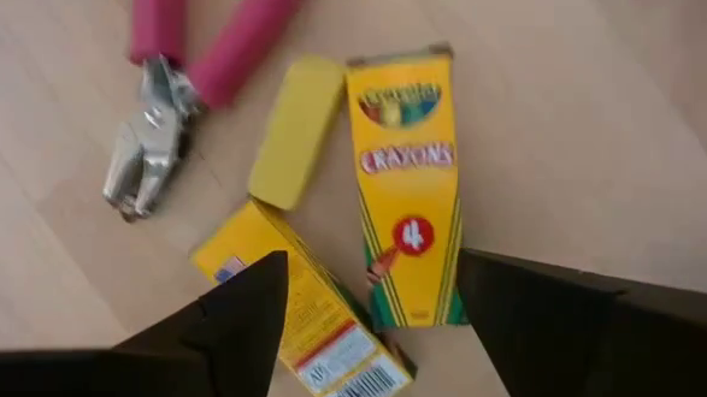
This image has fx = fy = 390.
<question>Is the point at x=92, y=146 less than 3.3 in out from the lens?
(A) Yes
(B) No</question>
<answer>B</answer>
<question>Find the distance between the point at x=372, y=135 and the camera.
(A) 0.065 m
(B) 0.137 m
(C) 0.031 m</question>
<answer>B</answer>
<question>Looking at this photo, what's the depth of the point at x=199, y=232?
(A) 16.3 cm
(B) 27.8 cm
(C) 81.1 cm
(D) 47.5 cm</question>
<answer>A</answer>
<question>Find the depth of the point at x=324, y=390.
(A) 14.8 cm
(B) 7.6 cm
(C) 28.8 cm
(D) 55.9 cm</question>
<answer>A</answer>
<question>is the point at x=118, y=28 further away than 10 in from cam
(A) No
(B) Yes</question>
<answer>A</answer>
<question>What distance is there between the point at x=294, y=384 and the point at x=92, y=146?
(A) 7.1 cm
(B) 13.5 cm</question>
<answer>B</answer>
